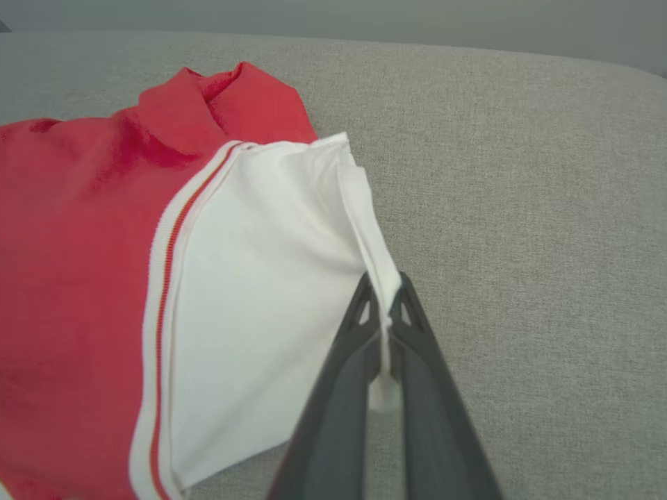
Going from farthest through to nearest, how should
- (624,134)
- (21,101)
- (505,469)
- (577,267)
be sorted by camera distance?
(21,101), (624,134), (577,267), (505,469)

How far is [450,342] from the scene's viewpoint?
0.651 ft

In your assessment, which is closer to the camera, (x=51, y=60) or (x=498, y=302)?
(x=498, y=302)

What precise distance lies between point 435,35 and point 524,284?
41.5 cm

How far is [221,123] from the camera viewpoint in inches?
9.52

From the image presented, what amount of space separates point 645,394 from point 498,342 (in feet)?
0.308

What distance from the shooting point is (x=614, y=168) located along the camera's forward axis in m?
0.232

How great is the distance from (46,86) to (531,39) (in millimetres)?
551

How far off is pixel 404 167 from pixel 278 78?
0.140 m

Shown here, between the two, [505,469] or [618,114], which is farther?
[618,114]

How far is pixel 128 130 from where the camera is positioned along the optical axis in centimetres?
23.5

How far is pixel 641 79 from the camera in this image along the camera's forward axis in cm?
27.6

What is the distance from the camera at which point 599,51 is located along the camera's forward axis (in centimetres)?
41.1

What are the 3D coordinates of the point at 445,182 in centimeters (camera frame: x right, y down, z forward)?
(8.1, -4.9, 23.6)

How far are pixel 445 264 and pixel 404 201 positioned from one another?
5.3 centimetres

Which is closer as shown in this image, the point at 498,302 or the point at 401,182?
the point at 498,302

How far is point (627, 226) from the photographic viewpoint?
0.215 metres

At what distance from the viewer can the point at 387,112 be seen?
0.267 meters

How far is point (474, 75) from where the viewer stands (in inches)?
11.04

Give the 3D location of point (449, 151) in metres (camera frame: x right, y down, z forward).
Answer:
(0.088, -0.074, 0.246)

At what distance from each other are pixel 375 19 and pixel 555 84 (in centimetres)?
29.8

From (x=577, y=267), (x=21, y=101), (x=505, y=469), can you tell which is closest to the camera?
(x=505, y=469)

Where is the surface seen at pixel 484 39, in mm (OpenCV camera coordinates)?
(210, -294, 447)
